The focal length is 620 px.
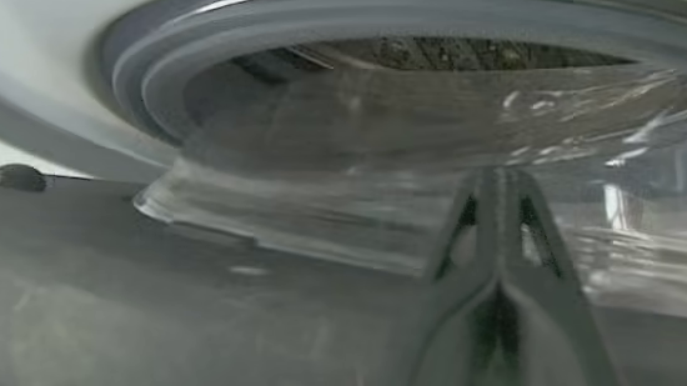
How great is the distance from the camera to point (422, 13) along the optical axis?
0.565 ft

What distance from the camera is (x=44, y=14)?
0.217 metres

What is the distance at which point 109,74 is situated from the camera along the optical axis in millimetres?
266

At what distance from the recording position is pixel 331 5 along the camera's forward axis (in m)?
0.181

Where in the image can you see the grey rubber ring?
(494,3)

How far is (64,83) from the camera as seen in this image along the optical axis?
287mm

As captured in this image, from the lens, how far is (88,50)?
9.66 inches

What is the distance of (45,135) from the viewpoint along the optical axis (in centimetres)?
36.4

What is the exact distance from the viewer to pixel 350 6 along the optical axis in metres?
0.180
